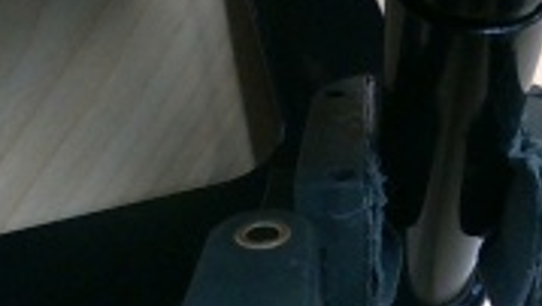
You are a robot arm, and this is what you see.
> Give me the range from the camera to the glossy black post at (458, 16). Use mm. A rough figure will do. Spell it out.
Sixty-nine millimetres.
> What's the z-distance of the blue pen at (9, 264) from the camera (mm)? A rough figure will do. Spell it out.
No blue pen in this image.
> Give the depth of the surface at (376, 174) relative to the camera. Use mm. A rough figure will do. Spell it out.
Eighty-eight millimetres.
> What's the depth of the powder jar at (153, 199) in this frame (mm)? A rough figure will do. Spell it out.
Not found.
